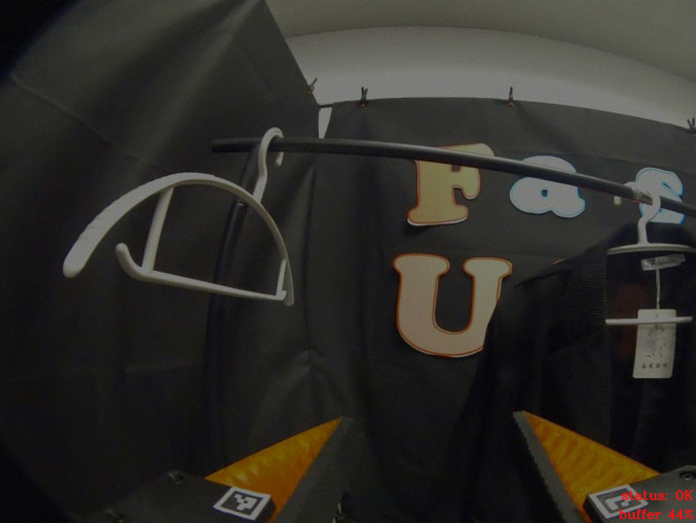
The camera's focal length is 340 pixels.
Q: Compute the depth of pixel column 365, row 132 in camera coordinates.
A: 1166 mm
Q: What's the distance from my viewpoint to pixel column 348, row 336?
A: 1022 mm
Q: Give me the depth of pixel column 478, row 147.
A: 944 mm
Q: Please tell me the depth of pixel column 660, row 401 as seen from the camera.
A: 202 mm
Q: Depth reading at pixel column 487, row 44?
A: 1205 mm
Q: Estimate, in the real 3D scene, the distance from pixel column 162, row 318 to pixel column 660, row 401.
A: 808 mm
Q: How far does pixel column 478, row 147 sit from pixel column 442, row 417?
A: 969 mm
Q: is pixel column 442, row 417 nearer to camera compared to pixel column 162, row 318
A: no
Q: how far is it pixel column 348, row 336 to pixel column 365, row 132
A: 834 mm
